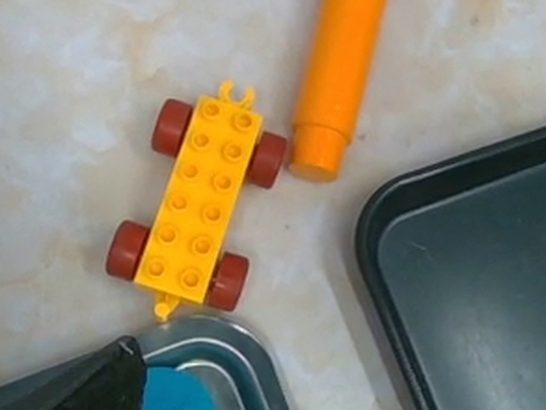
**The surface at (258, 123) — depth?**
39.2 cm

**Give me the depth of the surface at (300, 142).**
39.8 cm

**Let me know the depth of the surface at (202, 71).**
42.5 cm

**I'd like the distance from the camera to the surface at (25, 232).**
39.2 cm

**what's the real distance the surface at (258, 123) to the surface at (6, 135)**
12.1 cm

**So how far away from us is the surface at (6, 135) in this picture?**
40.4 cm

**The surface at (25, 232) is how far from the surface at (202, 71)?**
11.9 cm

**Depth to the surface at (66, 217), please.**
39.6 cm

